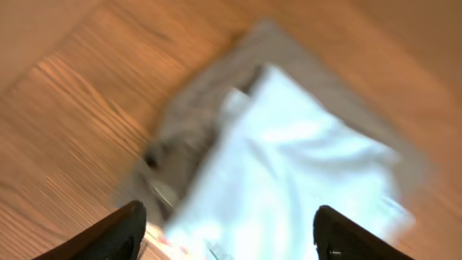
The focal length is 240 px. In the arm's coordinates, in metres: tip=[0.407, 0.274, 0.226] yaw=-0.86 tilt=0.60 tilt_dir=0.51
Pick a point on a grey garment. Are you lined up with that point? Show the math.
Grey garment: pixel (156, 185)
Where the gripper would land, going straight down: (212, 183)
Gap right in the image ~ -0.058 m
Gap up in the image ~ -0.004 m
Image right, in the arm's axes = (cos(yaw), sin(yaw)) = (cos(-0.86), sin(-0.86)) = (0.652, -0.758)
Image up, in the arm's axes = (-sin(yaw), cos(yaw)) = (0.758, 0.652)
Move = gap right * image right + gap up * image up = -0.058 * (0.652, -0.758) + (-0.004) * (0.758, 0.652) = (-0.041, 0.041) m
Goal = tip + move = (0.407, 0.274) + (-0.041, 0.041) = (0.366, 0.315) m
Distance to move = sqrt((-0.041)**2 + 0.041**2) = 0.058 m
Lined up (within 0.02 m)? 0.058 >= 0.02, so no
